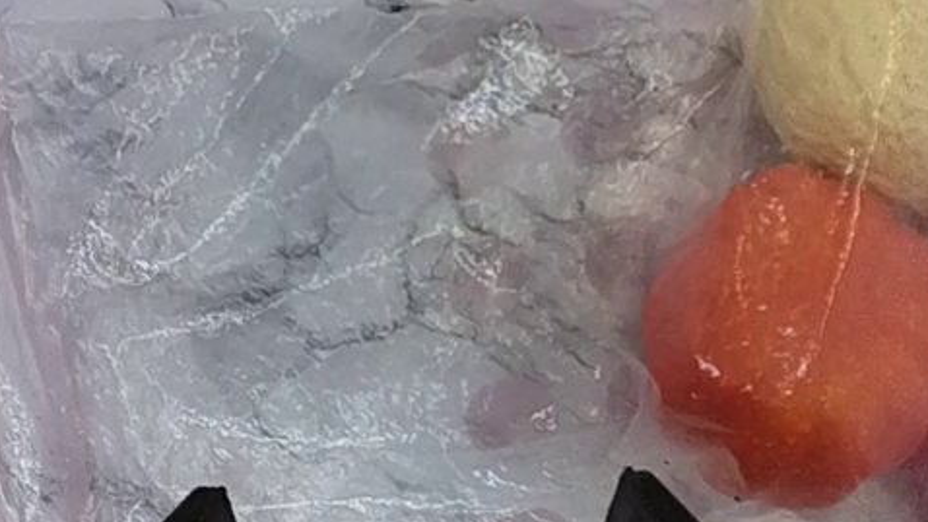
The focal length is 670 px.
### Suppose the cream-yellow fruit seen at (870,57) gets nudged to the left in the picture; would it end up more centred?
yes

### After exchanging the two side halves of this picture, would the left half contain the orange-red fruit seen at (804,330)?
yes

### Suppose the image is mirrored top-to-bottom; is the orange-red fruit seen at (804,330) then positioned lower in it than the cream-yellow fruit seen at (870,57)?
no

